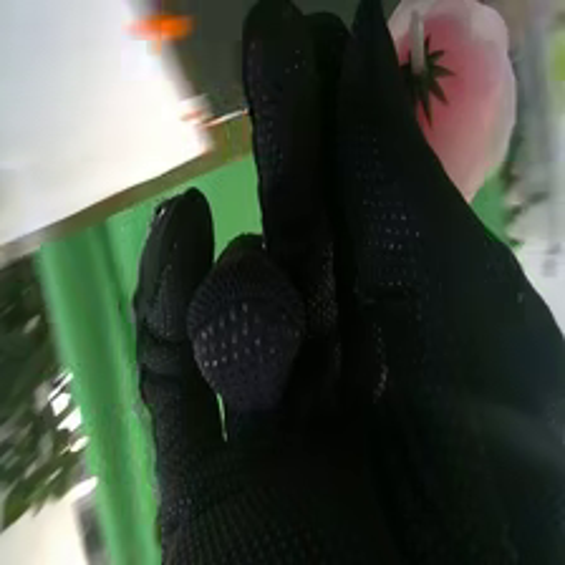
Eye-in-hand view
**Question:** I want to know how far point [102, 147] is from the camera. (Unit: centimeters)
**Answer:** 28.8 centimeters

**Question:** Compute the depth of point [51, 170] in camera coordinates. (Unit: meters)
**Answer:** 0.280 meters

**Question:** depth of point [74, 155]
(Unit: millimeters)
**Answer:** 278 millimeters

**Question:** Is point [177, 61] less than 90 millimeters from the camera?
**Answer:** nope

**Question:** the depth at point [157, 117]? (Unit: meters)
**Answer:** 0.278 meters

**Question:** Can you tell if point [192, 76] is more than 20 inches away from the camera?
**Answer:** nope

